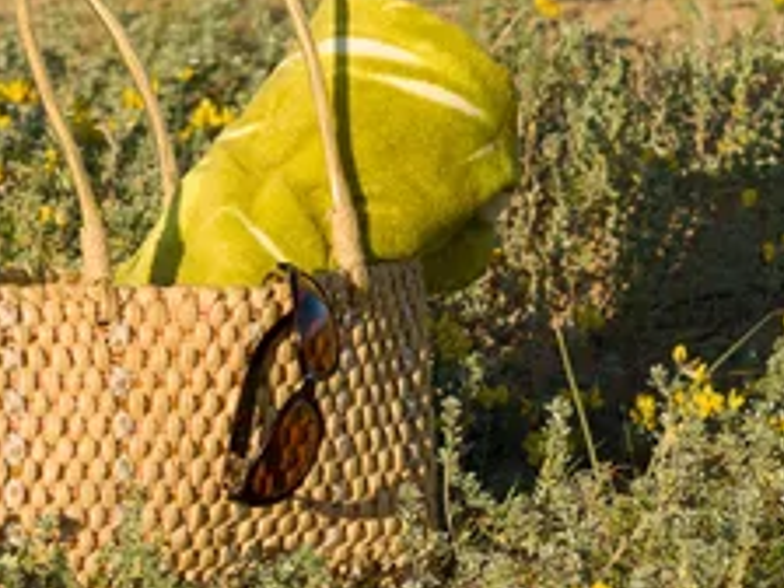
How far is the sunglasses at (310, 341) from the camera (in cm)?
589.1
